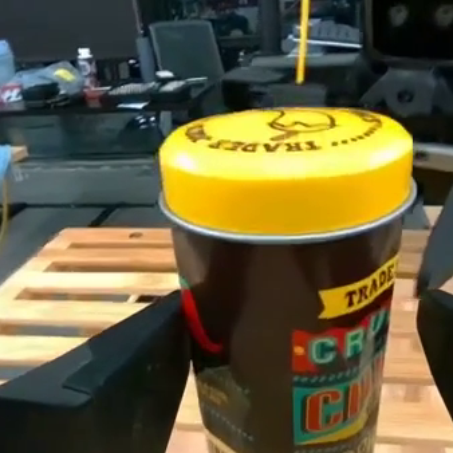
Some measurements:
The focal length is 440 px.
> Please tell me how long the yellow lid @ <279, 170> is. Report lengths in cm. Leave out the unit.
4.4
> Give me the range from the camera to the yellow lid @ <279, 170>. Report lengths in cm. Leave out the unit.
6.6
